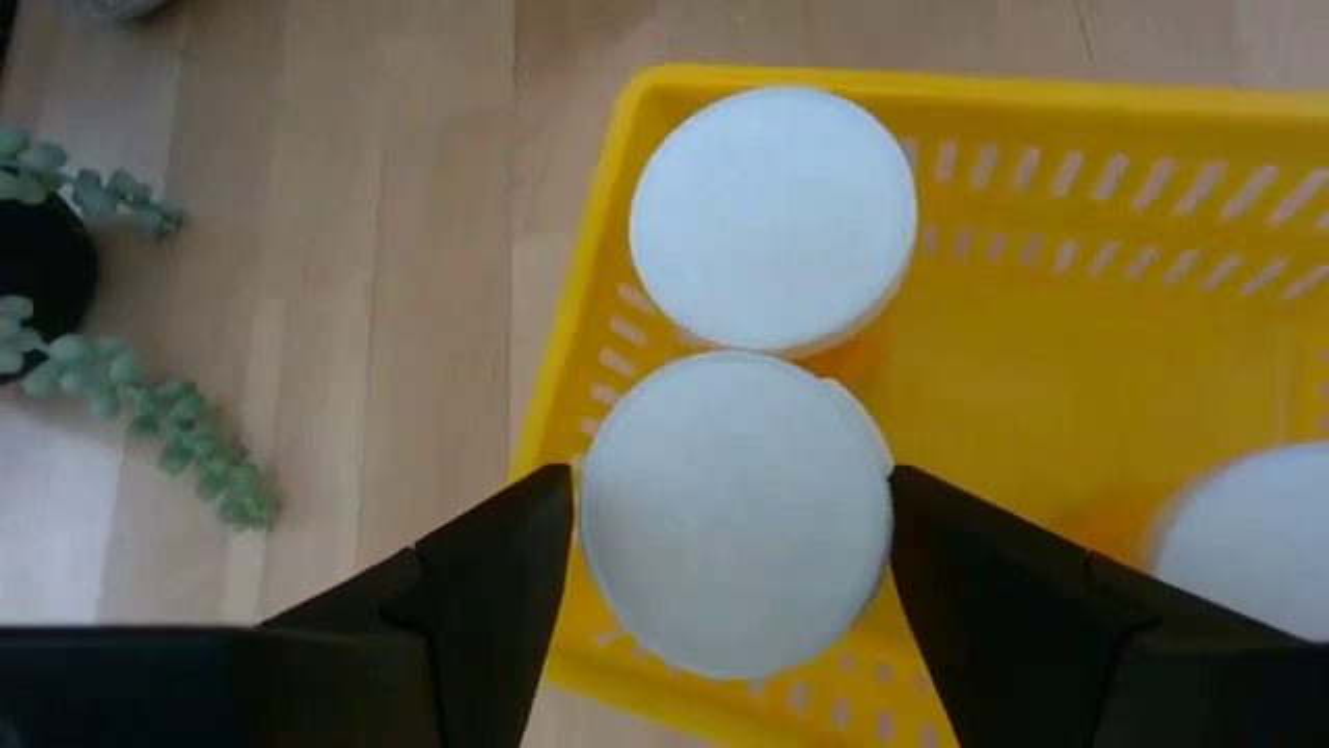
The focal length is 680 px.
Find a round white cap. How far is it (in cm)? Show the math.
Location: (736, 491)
Endpoints: (684, 359), (786, 665)
Size in pixels = √((786 − 684)² + (665 − 359)²) = 323 px
Actual size ≈ 4.2 cm
Depth = focal length × actual size / size in pixels = 680 × 4.2 / 323 = 8.8 cm
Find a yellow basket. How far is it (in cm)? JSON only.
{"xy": [1091, 354], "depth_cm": 14.5}
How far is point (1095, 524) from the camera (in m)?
0.14
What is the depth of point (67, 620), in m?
0.20
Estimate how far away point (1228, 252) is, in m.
0.13
